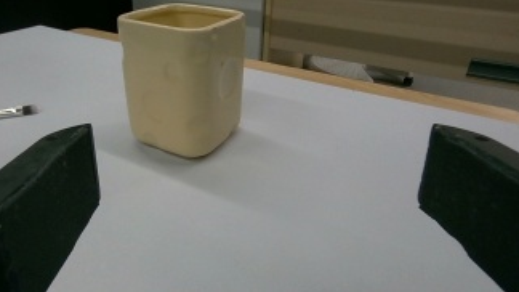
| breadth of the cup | 9.5 cm |
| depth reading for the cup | 23.4 cm |
